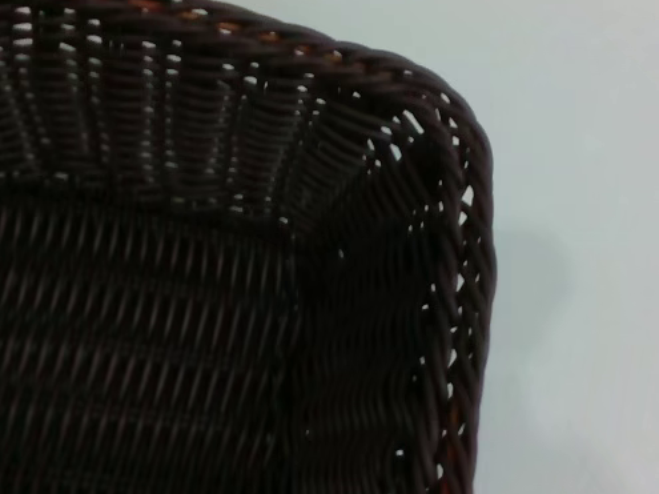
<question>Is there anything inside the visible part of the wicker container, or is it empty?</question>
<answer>The part of it that can be seen looks empty.</answer>
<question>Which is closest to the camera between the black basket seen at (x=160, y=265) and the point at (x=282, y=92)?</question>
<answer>The point at (x=282, y=92) is nearer the lens.</answer>
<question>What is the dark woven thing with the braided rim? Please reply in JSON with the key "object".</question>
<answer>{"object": "basket"}</answer>
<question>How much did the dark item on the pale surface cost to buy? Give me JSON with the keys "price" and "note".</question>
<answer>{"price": null, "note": "The photo doesn't show what it cost, so I can't tell."}</answer>
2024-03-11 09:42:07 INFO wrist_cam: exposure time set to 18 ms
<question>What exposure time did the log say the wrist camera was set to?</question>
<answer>The log says the exposure time was set to 18 ms.</answer>
